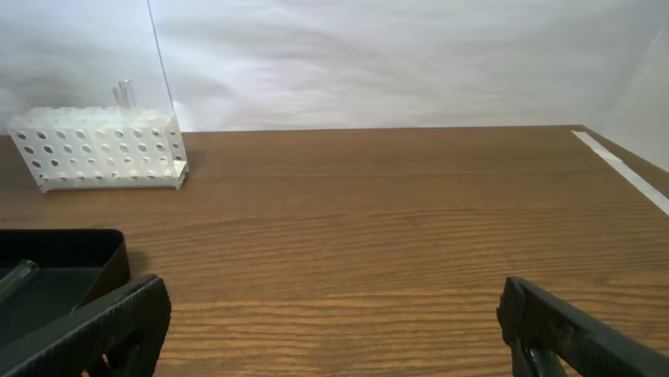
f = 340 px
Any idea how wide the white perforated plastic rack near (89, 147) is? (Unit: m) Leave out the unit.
0.103

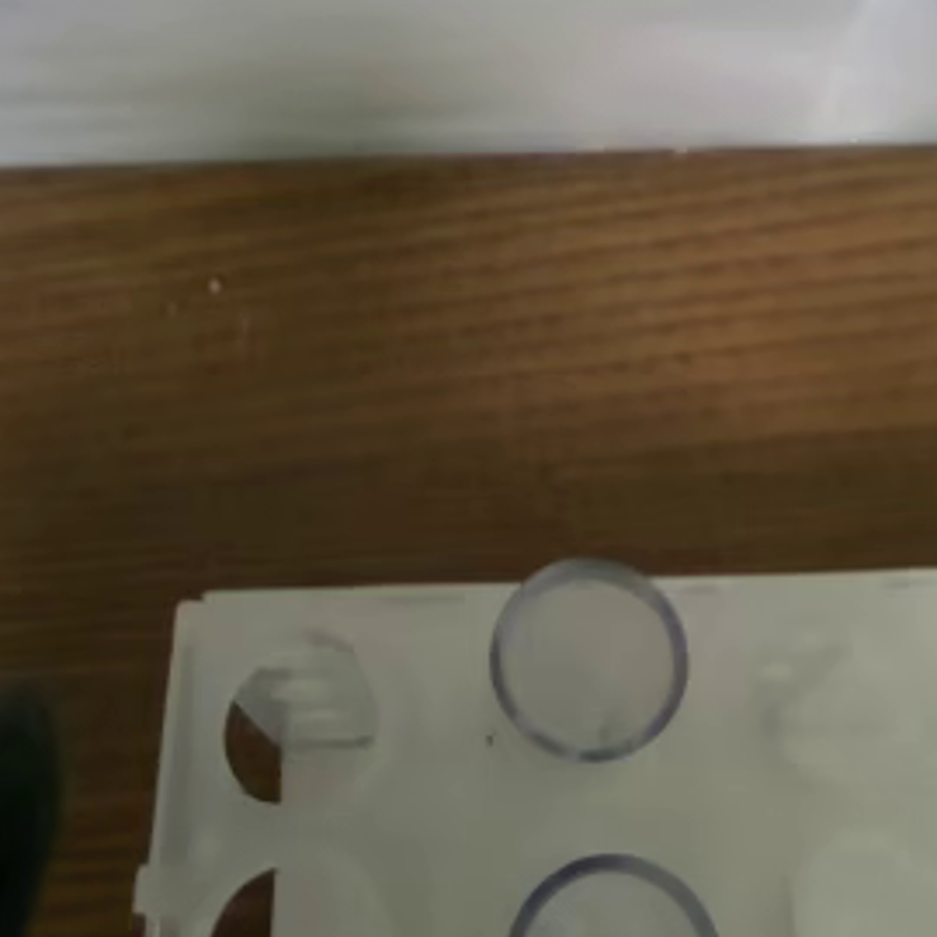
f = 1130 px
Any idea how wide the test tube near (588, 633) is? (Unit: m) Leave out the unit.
0.023

